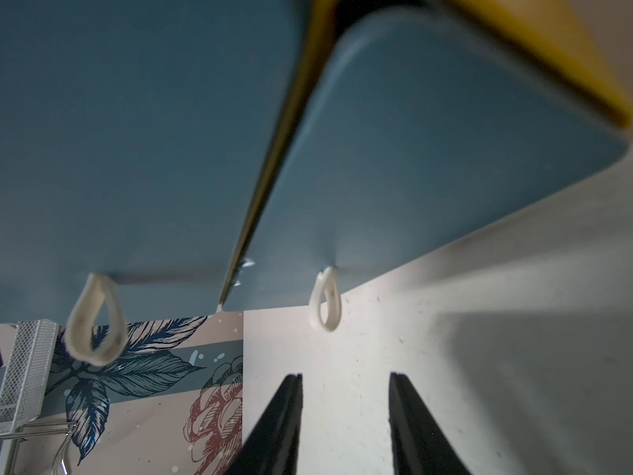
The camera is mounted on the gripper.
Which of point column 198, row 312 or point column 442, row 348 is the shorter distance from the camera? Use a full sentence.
Between point column 198, row 312 and point column 442, row 348, the one closer to the camera is point column 442, row 348.
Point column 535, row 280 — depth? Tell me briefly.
The depth at point column 535, row 280 is 7 centimetres.
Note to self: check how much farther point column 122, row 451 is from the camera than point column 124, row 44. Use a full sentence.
From the viewpoint, point column 122, row 451 is farther than point column 124, row 44 by approximately 51 centimetres.
